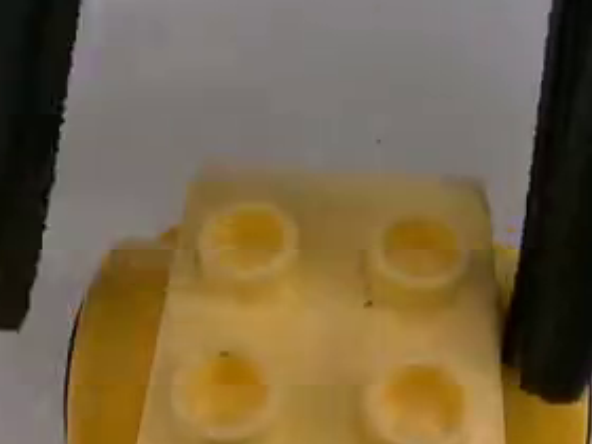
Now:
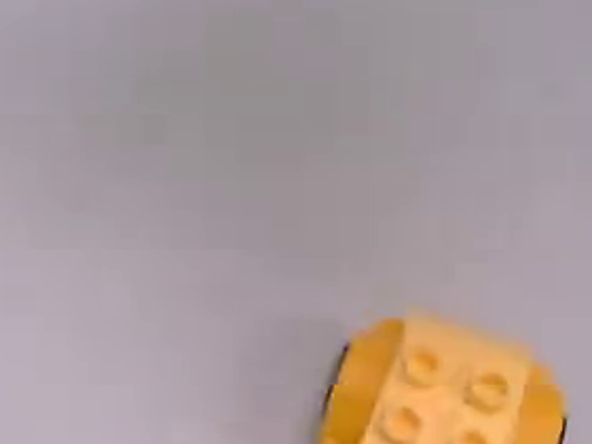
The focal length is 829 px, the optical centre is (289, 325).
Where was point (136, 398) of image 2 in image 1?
out of view
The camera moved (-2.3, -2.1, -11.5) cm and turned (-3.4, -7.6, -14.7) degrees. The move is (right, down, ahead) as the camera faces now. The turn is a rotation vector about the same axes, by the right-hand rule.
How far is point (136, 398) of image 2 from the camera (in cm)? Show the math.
Same point in image 1: out of view, so can't triangulate
Estimated depth ≈ 23.5 cm
